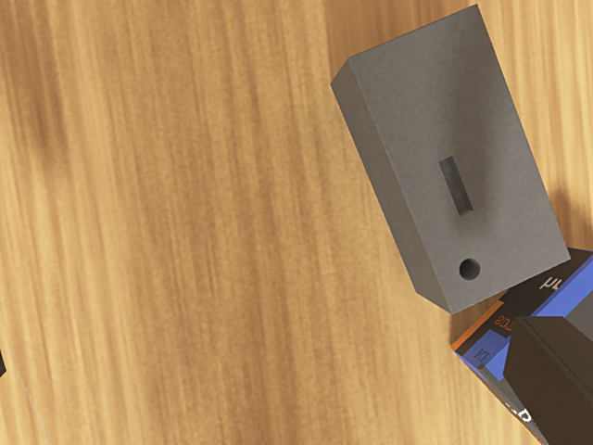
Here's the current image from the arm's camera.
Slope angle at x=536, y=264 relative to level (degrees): 0
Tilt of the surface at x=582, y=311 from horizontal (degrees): 0
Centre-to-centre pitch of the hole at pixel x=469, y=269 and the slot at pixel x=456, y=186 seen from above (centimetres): 2
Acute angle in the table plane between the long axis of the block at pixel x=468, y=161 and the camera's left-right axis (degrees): 66
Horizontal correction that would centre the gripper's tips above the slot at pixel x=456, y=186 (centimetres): 6
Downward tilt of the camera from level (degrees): 83
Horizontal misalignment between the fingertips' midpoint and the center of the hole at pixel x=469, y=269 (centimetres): 6
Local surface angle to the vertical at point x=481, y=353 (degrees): 0
